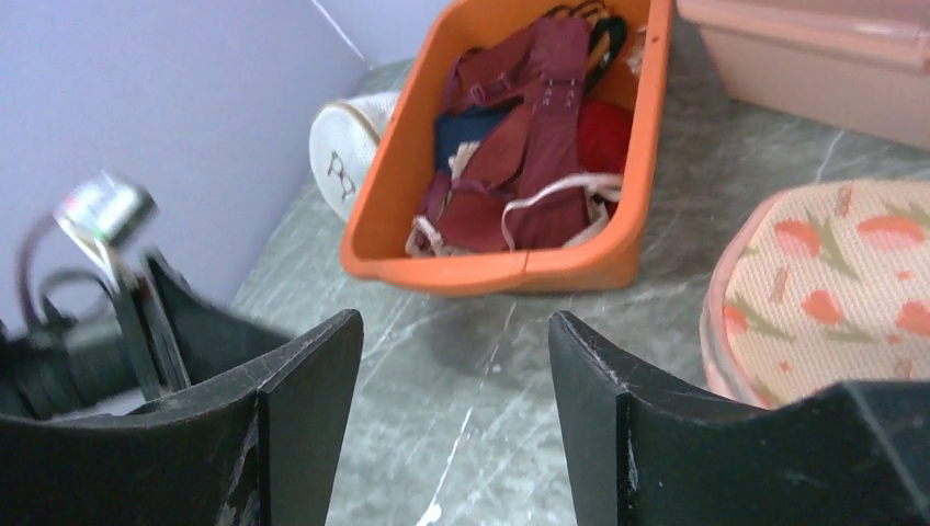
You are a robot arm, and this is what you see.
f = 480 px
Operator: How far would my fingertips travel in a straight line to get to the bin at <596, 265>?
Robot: ~16.4 centimetres
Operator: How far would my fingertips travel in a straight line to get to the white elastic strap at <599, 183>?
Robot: ~22.0 centimetres
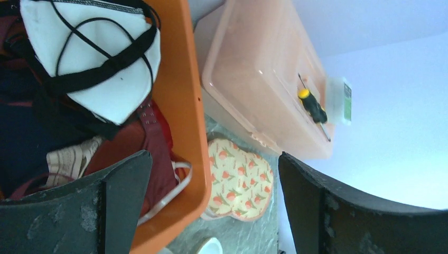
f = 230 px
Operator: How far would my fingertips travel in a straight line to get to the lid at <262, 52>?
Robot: ~24.4 centimetres
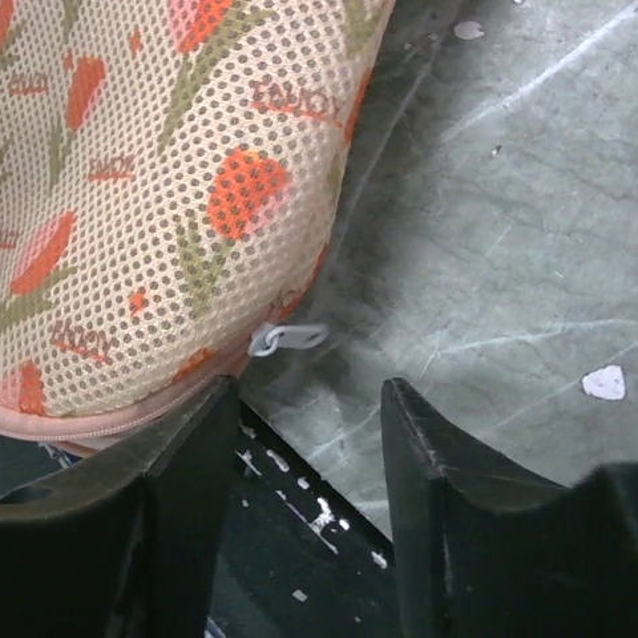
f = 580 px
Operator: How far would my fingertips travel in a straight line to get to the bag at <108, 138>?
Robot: ~8.5 centimetres
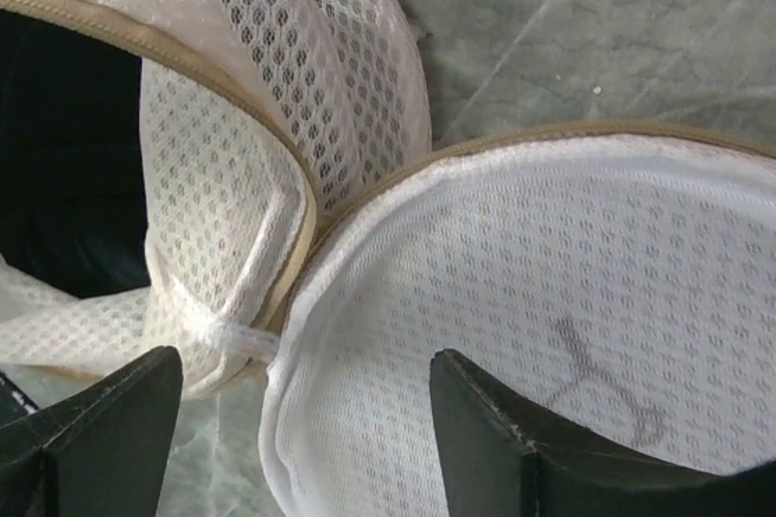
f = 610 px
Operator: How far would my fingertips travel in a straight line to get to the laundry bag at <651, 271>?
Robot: ~8.6 centimetres
